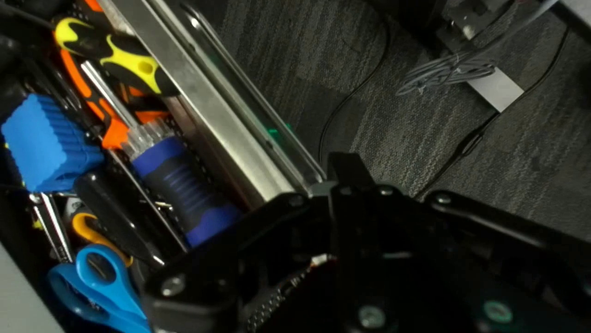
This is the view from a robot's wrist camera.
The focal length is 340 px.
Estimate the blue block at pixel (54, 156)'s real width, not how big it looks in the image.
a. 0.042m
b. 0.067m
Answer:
b
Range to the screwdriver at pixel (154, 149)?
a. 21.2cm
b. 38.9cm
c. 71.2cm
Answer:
a
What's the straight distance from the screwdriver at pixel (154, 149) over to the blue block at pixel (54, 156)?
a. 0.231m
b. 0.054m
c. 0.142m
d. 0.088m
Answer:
d
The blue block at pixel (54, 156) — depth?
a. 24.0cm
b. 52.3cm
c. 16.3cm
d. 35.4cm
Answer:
a
